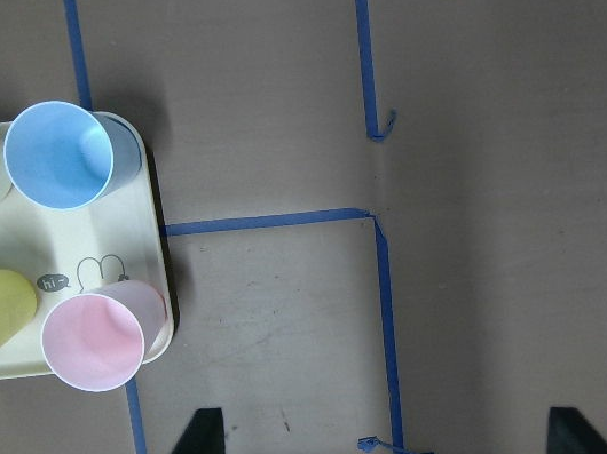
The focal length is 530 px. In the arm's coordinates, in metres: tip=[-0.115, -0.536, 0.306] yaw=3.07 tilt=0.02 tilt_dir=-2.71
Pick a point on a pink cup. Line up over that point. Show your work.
Pink cup: at (92, 344)
Where the gripper would land: (359, 256)
Offset right in the picture ≈ -0.221 m
Offset up in the picture ≈ -0.062 m
Picture right, in the arm's axes = (cos(yaw), sin(yaw)) = (cos(3.07), sin(3.07)) = (-0.997, 0.072)
Picture up, in the arm's axes = (-sin(yaw), cos(yaw)) = (-0.072, -0.997)
Move = offset right × picture right + offset up × picture up = -0.221 × (-0.997, 0.072) + (-0.062) × (-0.072, -0.997) = (0.225, 0.046) m
Goal = tip + move = (-0.115, -0.536) + (0.225, 0.046) = (0.110, -0.490) m
Distance to move = √(0.225² + 0.046²) = 0.230 m
Lined up before the move (within 0.02 m)? 0.230 ≥ 0.02, so no
